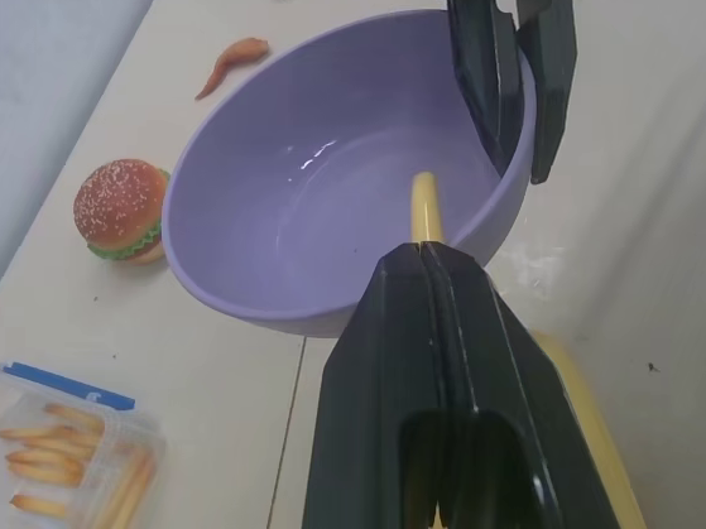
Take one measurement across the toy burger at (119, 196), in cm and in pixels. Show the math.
Actual size ≈ 7.7 cm
Edge pixels: (115, 259), (123, 159)
Size in the image = √((123 - 115)² + (259 - 159)²) = 100 px
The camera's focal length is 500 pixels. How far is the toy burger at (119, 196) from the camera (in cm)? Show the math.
Distance = focal length × actual size / size in the image = 500 × 7.7 / 100 = 38.5 cm
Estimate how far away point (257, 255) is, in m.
0.185
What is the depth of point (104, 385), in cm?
34.6
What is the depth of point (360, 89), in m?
0.200
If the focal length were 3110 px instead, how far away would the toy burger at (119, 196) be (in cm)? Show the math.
Distance = focal length × actual size / size in the image = 3110 × 7.7 / 100 = 239.5 cm
